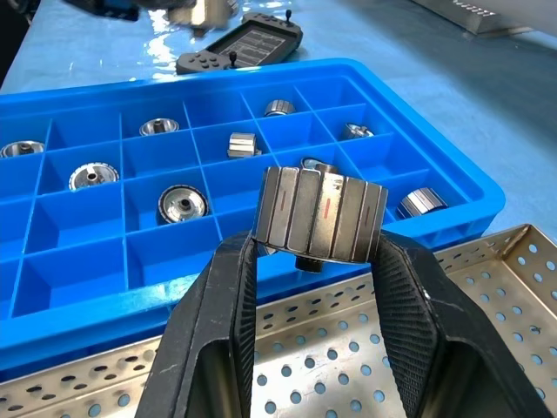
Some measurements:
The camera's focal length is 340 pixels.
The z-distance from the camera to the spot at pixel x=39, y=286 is one hundred ninety-three millimetres.
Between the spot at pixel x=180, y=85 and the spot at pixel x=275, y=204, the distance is two hundred twenty-six millimetres.
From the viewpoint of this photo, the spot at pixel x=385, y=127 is two hundred ninety millimetres away.
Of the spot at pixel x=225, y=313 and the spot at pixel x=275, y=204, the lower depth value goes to the spot at pixel x=225, y=313.
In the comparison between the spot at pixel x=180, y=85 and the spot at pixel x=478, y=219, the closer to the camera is the spot at pixel x=478, y=219.
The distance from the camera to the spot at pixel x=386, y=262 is eighty-six millimetres.
